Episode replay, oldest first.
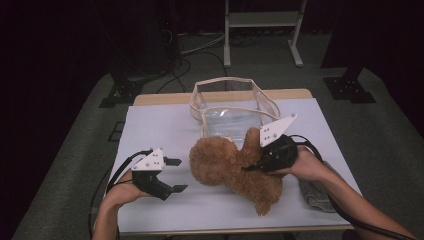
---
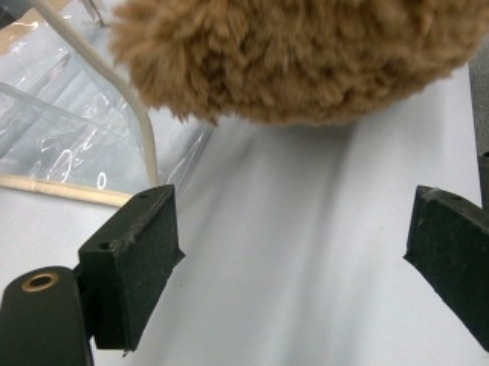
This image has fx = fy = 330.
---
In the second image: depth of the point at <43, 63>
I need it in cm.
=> 37.9 cm
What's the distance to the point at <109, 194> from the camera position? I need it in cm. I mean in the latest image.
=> 26.0 cm
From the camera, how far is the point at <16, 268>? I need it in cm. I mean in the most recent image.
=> 23.1 cm
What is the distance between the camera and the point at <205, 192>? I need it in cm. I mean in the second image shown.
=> 25.3 cm
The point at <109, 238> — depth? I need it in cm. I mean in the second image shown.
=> 6.6 cm
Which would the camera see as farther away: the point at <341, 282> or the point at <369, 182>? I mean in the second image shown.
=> The point at <369, 182>
